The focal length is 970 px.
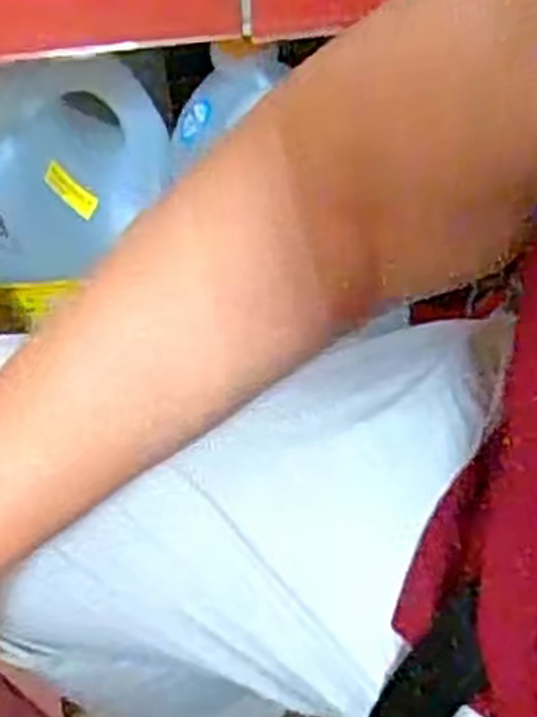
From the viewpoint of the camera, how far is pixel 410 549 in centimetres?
45.8

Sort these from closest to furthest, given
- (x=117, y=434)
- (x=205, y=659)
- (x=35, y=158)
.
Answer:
(x=117, y=434) < (x=205, y=659) < (x=35, y=158)

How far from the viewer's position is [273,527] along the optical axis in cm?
44.9

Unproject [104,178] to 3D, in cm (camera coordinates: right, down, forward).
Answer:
(-11.7, -12.8, 67.7)

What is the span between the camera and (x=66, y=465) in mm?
337

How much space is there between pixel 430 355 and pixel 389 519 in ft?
0.281

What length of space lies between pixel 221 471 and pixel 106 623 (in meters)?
0.095

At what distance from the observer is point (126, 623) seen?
1.530 feet

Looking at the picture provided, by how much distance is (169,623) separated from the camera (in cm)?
46.6

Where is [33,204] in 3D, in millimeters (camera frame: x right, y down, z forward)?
(-164, -108, 661)

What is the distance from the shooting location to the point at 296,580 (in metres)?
0.451

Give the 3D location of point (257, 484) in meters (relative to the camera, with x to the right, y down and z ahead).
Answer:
(-0.006, 0.057, 0.447)

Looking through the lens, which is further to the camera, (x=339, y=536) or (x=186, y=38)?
(x=186, y=38)

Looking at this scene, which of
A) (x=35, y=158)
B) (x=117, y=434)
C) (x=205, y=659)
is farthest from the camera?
(x=35, y=158)

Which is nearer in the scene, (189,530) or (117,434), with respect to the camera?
(117,434)

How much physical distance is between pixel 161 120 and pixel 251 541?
1.104 ft

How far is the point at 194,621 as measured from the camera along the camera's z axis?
464 millimetres

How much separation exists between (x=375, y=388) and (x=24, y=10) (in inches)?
10.54

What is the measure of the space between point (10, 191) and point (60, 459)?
0.359 m

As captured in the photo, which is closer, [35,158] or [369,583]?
[369,583]

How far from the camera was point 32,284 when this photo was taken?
0.686 metres

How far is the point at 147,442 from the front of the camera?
34.4 centimetres

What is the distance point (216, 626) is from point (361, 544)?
0.078 m
